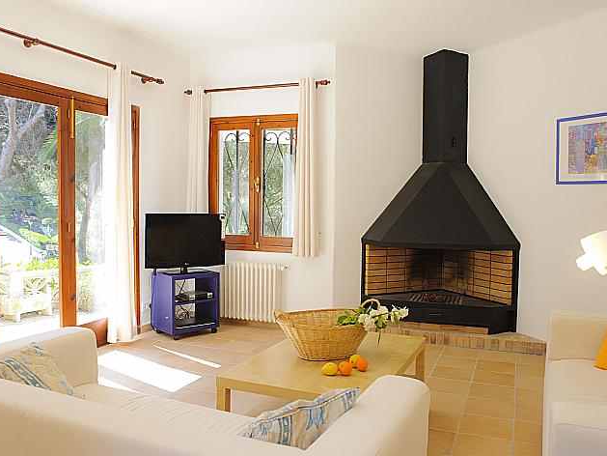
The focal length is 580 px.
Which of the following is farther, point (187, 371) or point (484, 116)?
point (484, 116)

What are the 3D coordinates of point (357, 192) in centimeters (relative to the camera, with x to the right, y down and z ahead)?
(52, -34, 565)

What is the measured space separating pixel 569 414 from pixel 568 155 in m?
3.32

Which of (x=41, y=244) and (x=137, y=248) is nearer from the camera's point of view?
(x=41, y=244)

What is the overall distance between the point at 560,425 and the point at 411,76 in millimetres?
4343

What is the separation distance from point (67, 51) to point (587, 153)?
13.8ft

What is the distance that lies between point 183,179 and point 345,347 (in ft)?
11.6

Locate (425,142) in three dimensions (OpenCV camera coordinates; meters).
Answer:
(1.20, -0.84, 5.74)

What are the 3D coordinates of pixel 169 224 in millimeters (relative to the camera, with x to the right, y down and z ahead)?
(-1263, -32, 5488)

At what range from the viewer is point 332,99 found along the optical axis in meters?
5.60

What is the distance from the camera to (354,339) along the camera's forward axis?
3.21 m

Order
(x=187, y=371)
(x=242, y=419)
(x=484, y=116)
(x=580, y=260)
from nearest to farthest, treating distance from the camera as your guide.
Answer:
(x=580, y=260)
(x=242, y=419)
(x=187, y=371)
(x=484, y=116)

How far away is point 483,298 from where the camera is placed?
552 centimetres

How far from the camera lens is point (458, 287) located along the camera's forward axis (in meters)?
5.83

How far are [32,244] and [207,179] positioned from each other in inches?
85.6

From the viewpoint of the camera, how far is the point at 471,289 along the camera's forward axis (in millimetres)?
5690

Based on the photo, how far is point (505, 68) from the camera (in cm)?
526

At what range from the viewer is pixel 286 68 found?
228 inches

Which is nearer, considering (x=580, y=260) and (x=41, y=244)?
(x=580, y=260)

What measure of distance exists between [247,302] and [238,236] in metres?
0.71

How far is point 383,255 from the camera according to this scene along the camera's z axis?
566cm

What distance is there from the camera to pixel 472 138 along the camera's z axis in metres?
5.59

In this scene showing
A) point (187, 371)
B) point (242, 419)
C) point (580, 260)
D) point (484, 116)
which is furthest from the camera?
point (484, 116)
